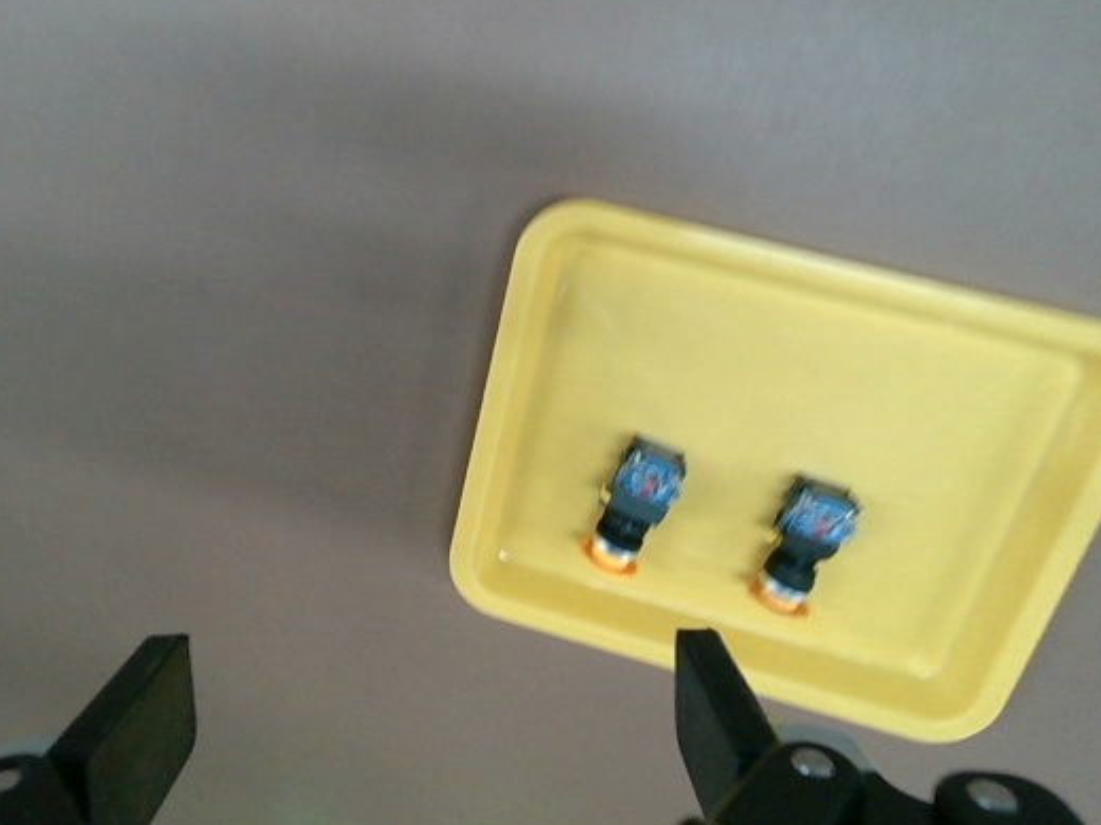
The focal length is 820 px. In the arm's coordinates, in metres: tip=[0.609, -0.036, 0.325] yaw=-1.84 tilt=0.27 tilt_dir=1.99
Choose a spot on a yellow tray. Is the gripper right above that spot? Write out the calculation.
Yellow tray: at (981, 418)
Spot straight below the gripper: (581, 293)
Error right in the picture ~ 0.222 m
Error up in the picture ~ -0.062 m
Picture right, in the arm's axes = (cos(yaw), sin(yaw)) = (cos(-1.84), sin(-1.84)) = (-0.266, -0.964)
Picture up, in the arm's axes = (-sin(yaw), cos(yaw)) = (0.964, -0.266)
Move = error right * picture right + error up * picture up = 0.222 * (-0.266, -0.964) + (-0.062) * (0.964, -0.266) = (-0.119, -0.198) m
Goal = tip + move = (0.609, -0.036) + (-0.119, -0.198) = (0.490, -0.234) m
Length of the move = sqrt((-0.119)**2 + (-0.198)**2) = 0.231 m
Lined up (within 0.02 m)? 0.231 >= 0.02, so no
